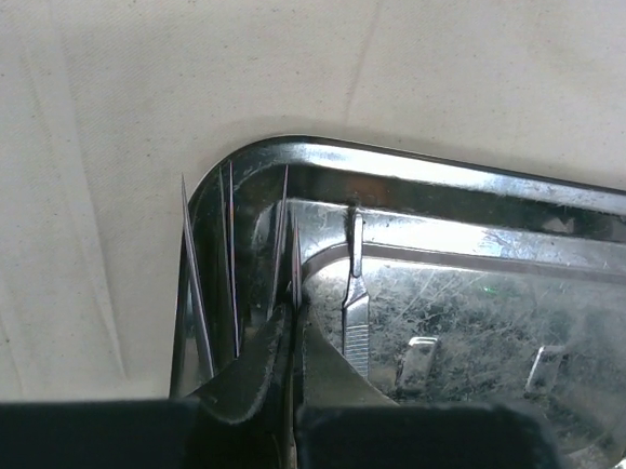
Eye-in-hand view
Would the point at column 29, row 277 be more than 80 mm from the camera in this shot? yes
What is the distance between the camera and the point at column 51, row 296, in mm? about 138 mm
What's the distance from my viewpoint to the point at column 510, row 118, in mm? about 144 mm
